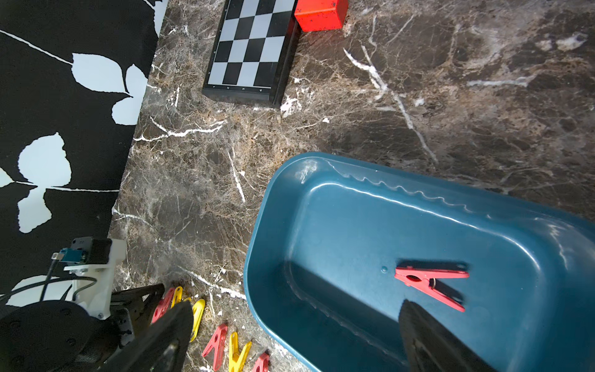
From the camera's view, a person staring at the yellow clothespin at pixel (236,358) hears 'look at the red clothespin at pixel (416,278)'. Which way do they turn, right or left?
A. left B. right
B
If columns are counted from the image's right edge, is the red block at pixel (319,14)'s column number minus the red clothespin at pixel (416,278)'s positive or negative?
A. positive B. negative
A
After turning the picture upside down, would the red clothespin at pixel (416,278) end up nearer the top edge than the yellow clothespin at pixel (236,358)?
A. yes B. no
B
